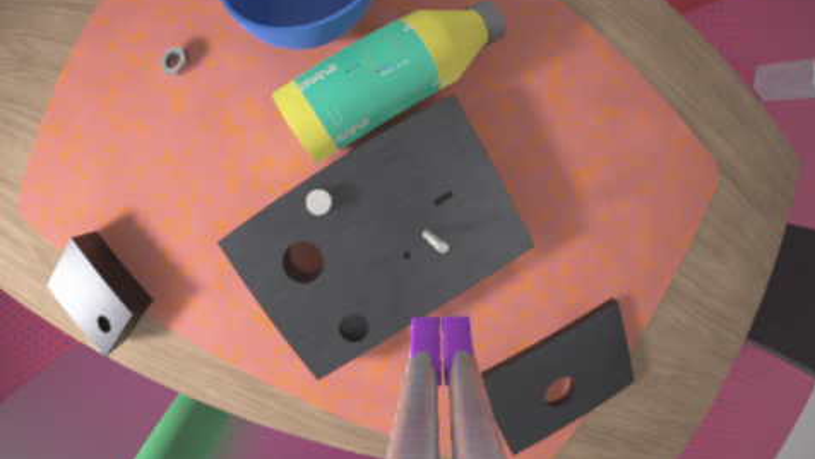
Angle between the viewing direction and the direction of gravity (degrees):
10
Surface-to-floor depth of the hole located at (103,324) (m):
0.008
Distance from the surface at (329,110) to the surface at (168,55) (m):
0.144
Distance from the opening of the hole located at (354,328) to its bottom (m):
0.012
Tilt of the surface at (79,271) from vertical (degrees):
90
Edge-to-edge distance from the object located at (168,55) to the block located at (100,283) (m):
0.131
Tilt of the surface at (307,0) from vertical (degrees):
90
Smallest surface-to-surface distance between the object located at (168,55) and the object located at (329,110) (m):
0.082
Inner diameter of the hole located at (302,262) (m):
0.027
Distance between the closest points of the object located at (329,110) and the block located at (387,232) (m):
0.004
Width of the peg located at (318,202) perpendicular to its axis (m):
0.014
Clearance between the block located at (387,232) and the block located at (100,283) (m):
0.087
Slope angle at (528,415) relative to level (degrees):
0
